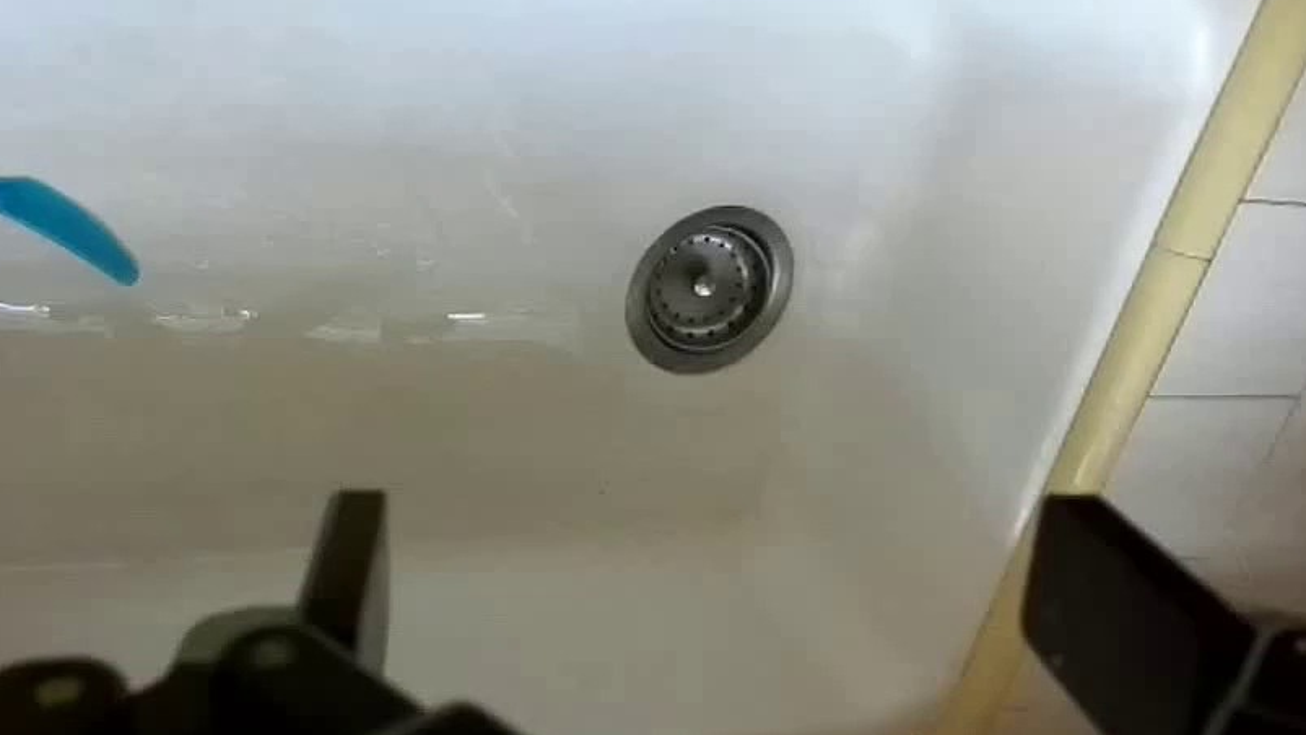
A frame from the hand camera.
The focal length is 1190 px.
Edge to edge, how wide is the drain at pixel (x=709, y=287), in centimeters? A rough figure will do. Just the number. 11
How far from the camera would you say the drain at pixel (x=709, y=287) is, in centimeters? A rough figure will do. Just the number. 74
